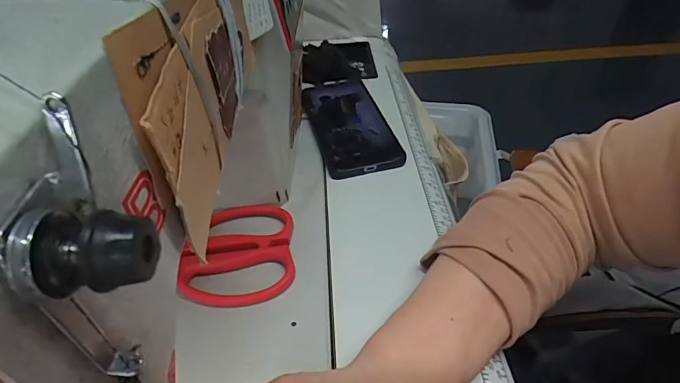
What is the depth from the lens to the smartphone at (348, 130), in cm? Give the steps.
Edge pixels: (336, 82), (370, 173)
True size parallel to the image plane ≈ 10.7 cm
Size in pixels = √((370 − 336)² + (173 − 82)²) = 97 px
Focal length ≈ 420 px
Depth = focal length × true size / size in pixels = 420 × 10.7 / 97 = 46.3 cm
